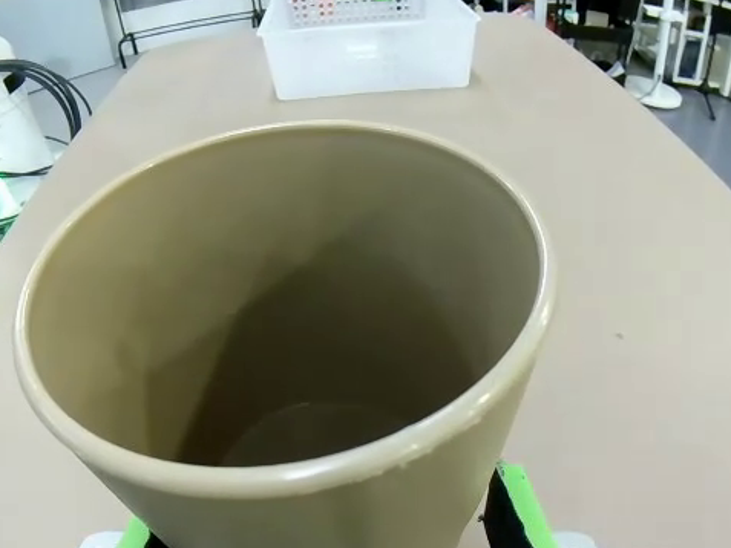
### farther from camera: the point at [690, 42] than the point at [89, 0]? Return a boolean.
false

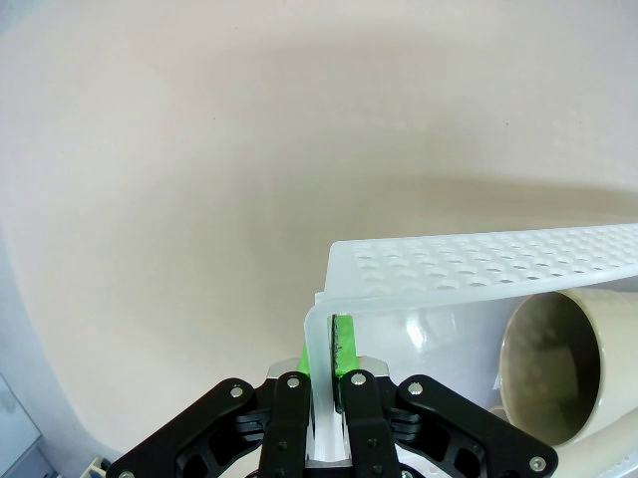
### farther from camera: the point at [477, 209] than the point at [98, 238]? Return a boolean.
false

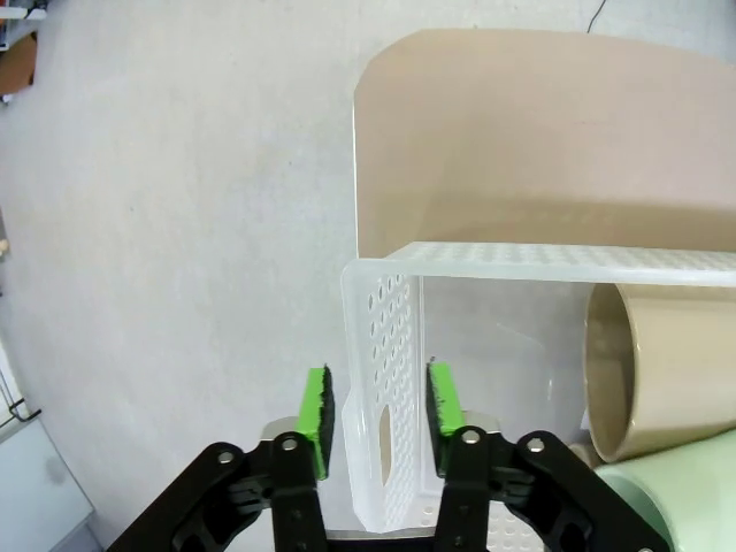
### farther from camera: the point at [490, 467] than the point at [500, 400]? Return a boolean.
false

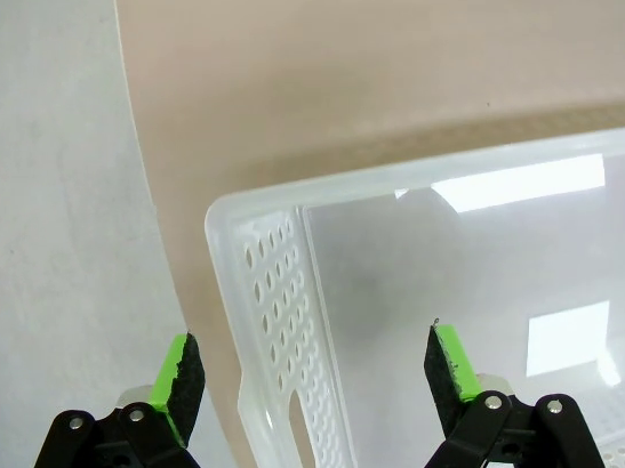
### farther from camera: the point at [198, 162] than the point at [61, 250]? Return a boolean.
false

